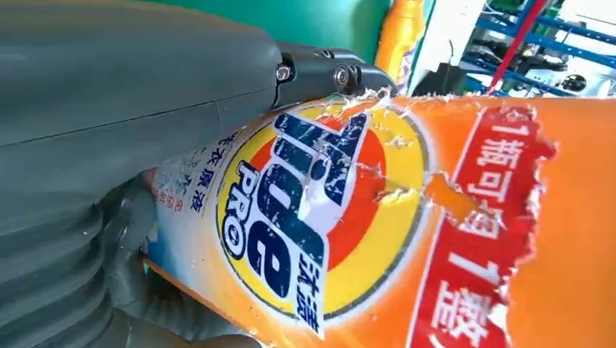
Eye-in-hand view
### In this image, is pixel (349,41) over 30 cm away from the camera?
yes

